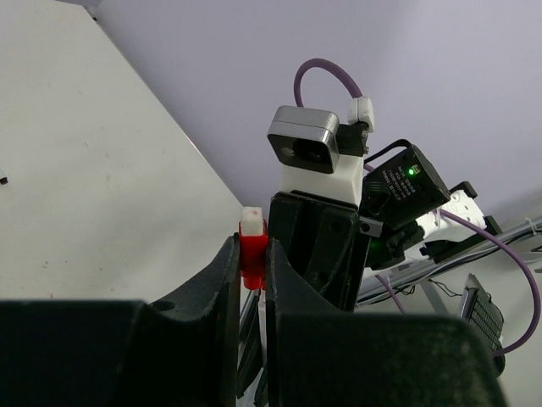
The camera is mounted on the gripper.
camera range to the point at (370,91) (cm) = 74.3
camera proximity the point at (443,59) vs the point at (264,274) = point at (264,274)
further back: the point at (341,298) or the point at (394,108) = point at (394,108)
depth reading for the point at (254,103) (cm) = 80.5
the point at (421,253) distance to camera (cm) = 54.4
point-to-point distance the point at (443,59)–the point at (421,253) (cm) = 42.7
